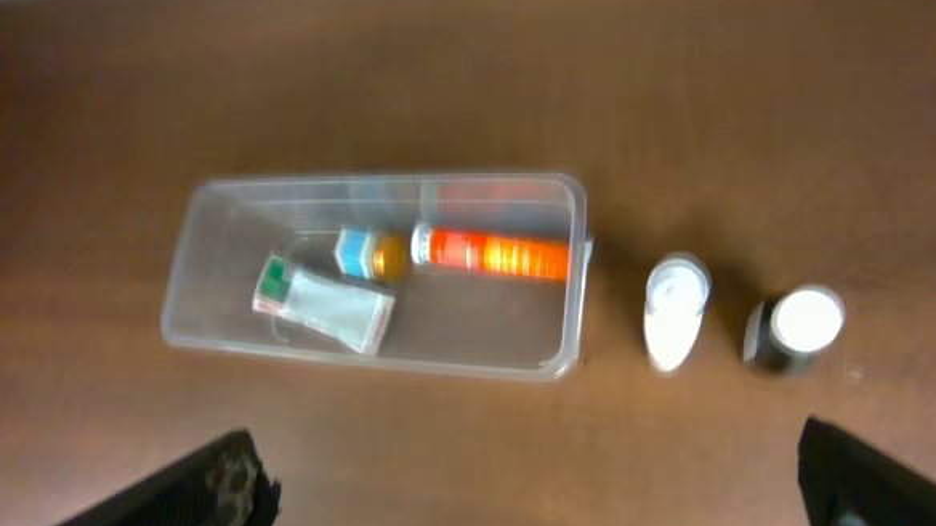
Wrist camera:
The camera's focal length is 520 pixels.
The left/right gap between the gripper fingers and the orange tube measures three centimetres to the left.
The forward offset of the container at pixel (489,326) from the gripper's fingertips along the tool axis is thirty centimetres.
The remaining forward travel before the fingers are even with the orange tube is thirty-one centimetres.
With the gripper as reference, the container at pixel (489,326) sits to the left.
